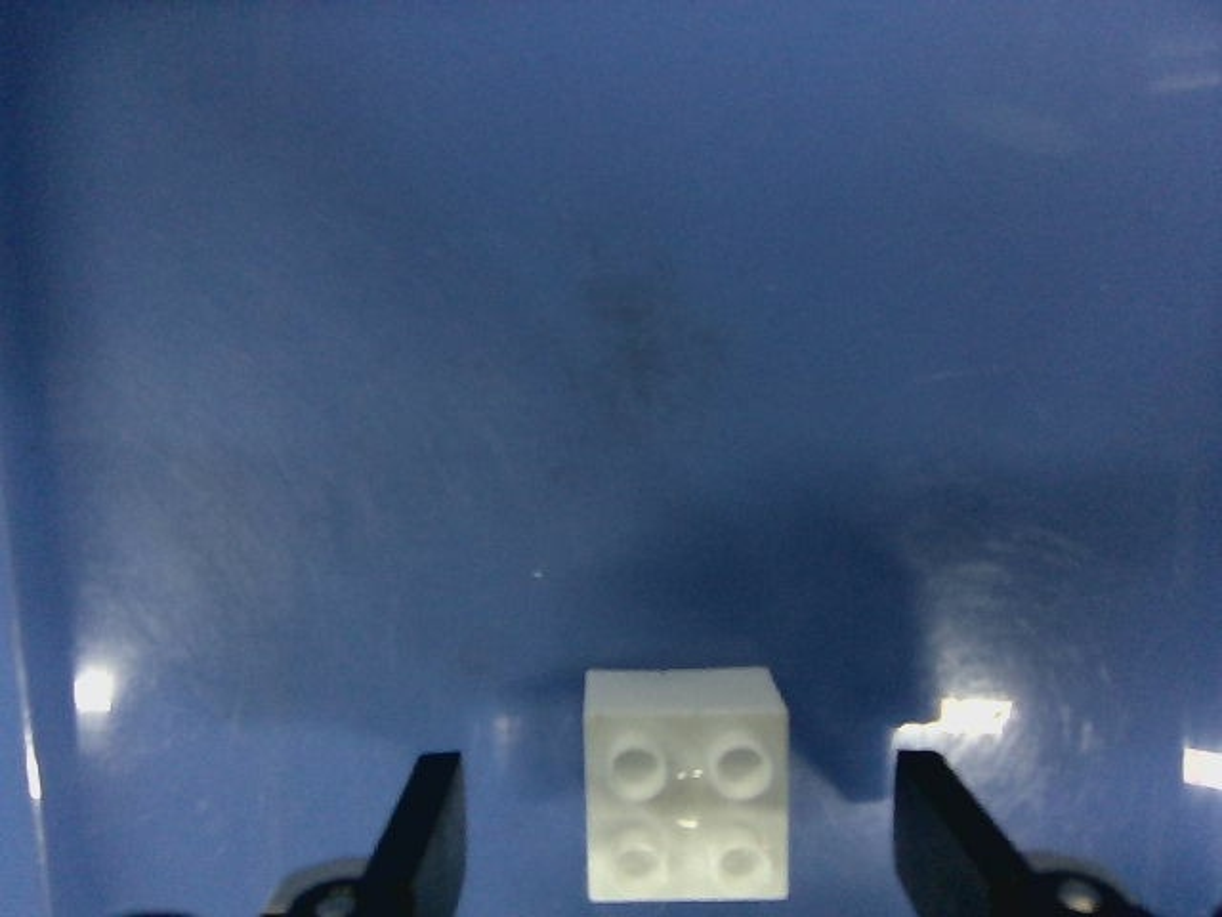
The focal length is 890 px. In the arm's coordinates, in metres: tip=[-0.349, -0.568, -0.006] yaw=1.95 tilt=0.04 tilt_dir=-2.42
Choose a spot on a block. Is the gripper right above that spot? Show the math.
Block: at (684, 744)
Going straight down, the gripper lands at: (684, 779)
Gap right in the picture ≈ -0.001 m
Gap up in the picture ≈ 0.013 m
Picture right, in the arm's axes = (cos(yaw), sin(yaw)) = (cos(1.95), sin(1.95)) = (-0.370, 0.929)
Picture up, in the arm's axes = (-sin(yaw), cos(yaw)) = (-0.929, -0.370)
Move = gap right * picture right + gap up * picture up = -0.001 * (-0.370, 0.929) + 0.013 * (-0.929, -0.370) = (-0.012, -0.006) m
Target = tip + move = (-0.349, -0.568) + (-0.012, -0.006) = (-0.361, -0.574) m
Distance to move = sqrt((-0.012)^2 + (-0.006)^2) = 0.013 m
Lined up (within 0.02 m)? 0.013 < 0.02, so yes
